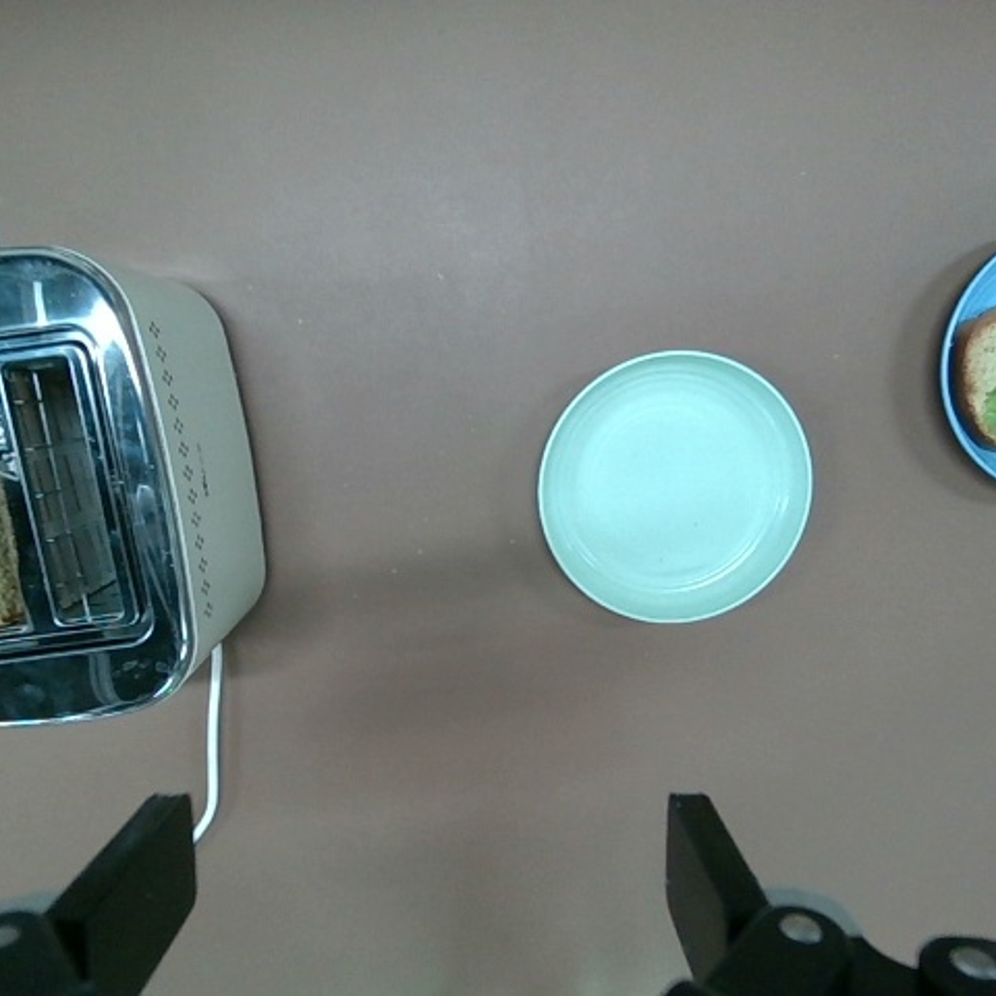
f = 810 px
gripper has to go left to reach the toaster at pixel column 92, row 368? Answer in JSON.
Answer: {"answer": true}
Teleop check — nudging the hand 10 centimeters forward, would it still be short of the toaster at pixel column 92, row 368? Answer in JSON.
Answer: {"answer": true}
